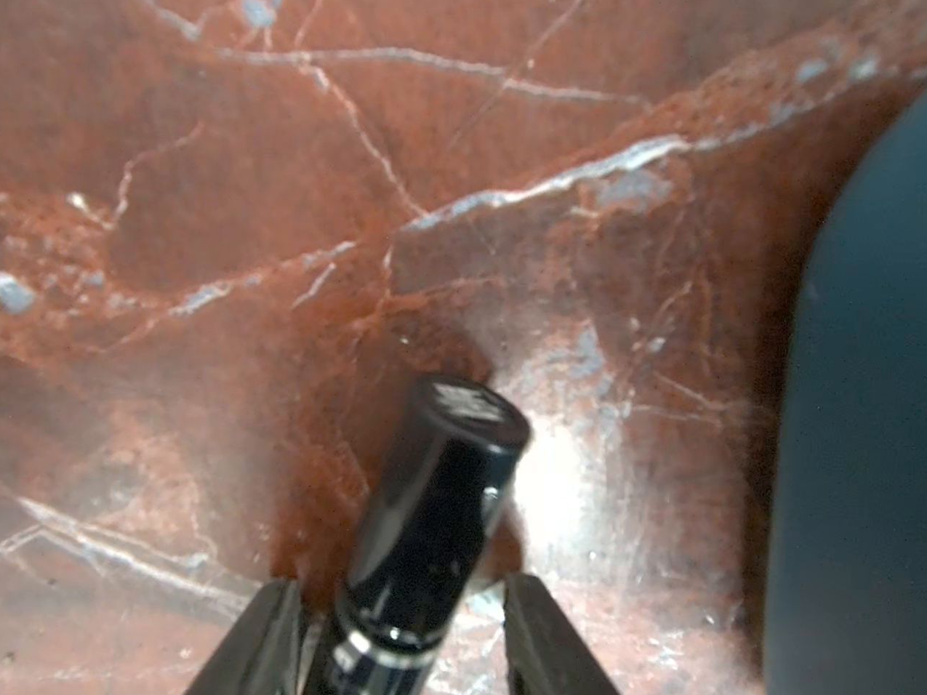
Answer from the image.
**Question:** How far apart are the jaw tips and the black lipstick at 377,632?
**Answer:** 1.8 cm

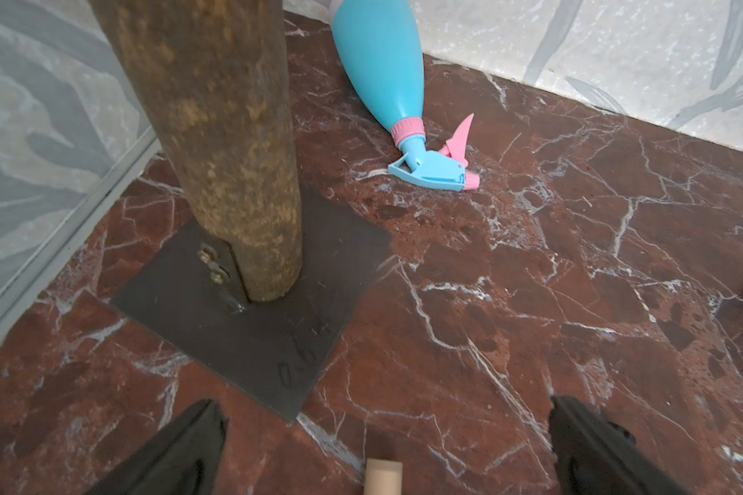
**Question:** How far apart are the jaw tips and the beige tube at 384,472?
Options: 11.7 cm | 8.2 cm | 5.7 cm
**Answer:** 11.7 cm

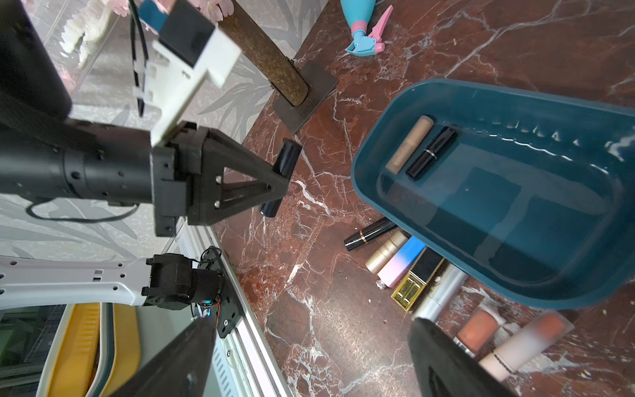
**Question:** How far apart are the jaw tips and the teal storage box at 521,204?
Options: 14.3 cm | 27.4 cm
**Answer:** 27.4 cm

